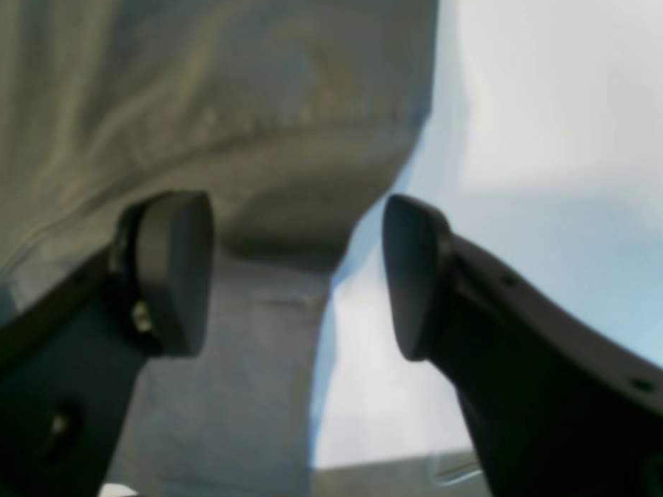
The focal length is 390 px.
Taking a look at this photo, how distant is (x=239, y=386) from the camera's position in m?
0.15

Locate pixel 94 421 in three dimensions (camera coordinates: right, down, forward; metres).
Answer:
(-0.045, 0.033, 0.070)

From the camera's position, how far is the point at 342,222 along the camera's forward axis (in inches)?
5.40

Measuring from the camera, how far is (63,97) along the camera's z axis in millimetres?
146

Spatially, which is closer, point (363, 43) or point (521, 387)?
point (521, 387)

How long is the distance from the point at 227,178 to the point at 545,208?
0.11 metres

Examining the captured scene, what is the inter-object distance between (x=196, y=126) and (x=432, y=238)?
0.321 ft

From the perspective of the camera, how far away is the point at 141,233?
0.255 feet

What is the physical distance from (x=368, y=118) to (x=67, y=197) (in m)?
0.12

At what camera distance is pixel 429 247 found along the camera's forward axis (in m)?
0.09

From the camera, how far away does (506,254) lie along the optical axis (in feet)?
0.45

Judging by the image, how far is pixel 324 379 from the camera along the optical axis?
152 millimetres

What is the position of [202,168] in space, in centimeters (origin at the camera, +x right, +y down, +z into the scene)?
(-4.8, -3.0, 14.0)

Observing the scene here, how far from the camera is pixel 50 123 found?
0.15 metres

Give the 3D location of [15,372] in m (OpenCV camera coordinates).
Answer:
(-0.046, 0.018, 0.052)

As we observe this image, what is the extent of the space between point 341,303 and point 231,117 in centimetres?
7.9

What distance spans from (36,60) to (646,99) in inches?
8.57

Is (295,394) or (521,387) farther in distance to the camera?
(295,394)

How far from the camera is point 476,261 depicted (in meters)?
0.08

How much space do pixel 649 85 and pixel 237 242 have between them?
0.14 metres

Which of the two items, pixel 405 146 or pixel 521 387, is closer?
pixel 521 387
